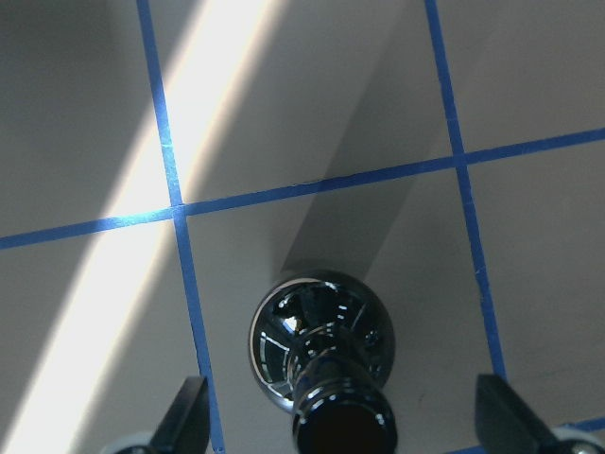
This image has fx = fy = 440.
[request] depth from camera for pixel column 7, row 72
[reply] 36.0 cm
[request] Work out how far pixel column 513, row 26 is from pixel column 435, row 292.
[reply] 23.5 cm
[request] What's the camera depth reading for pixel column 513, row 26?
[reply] 37.1 cm
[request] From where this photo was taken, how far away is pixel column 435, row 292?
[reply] 36.4 cm
